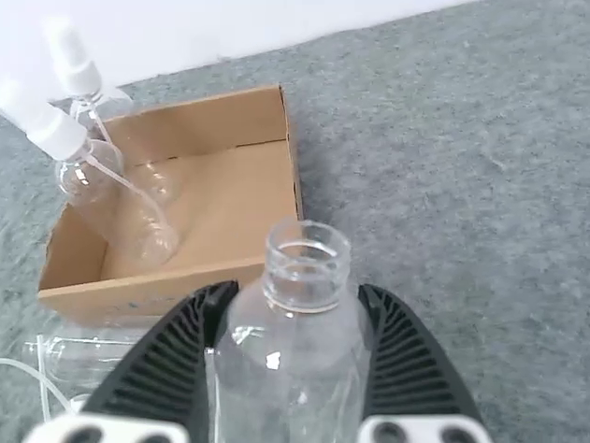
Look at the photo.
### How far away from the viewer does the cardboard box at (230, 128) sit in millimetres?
approx. 344 millimetres

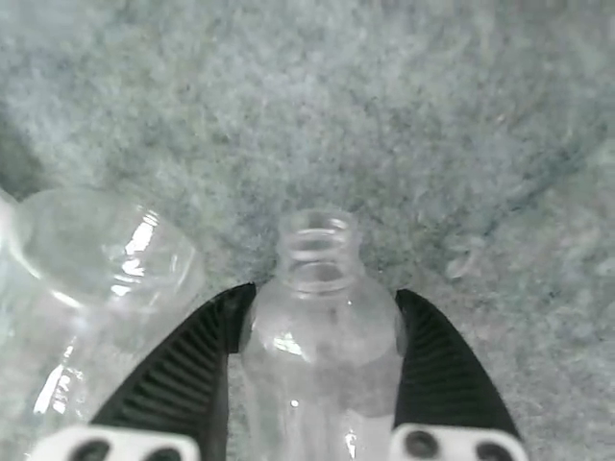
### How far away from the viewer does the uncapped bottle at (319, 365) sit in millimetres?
approx. 113 millimetres

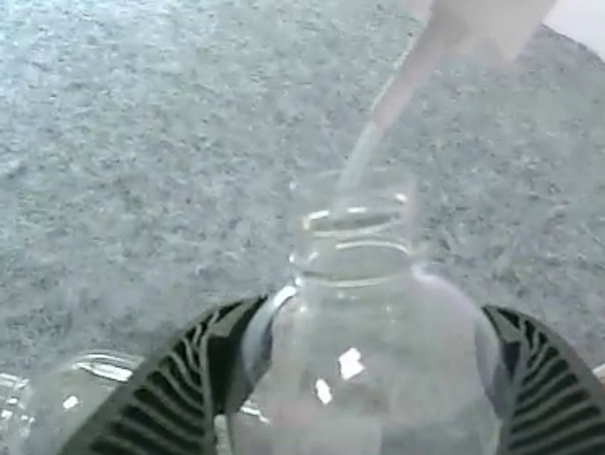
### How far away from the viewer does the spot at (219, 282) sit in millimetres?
approx. 295 millimetres

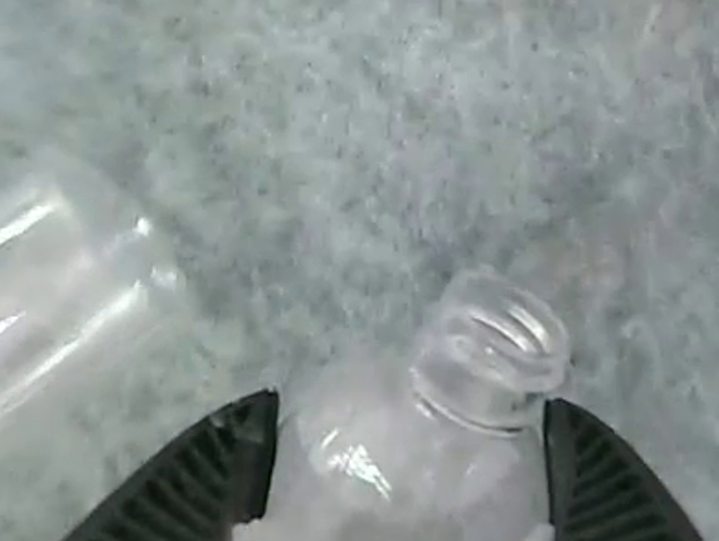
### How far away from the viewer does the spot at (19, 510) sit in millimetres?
approx. 189 millimetres

